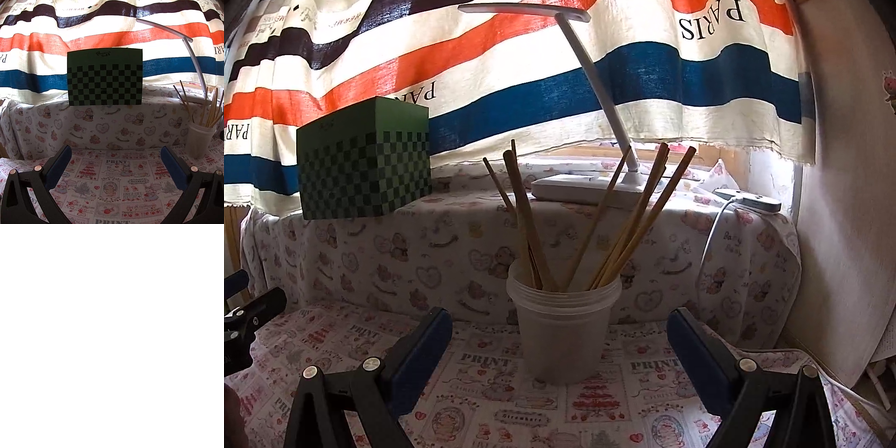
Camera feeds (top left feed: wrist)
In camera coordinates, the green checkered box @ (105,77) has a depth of 222 mm.
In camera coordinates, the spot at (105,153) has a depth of 285 mm.
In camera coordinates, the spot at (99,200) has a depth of 141 mm.
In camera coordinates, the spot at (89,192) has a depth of 158 mm.
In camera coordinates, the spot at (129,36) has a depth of 332 mm.
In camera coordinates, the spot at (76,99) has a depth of 238 mm.
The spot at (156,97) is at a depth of 330 mm.
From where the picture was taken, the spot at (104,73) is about 219 mm away.
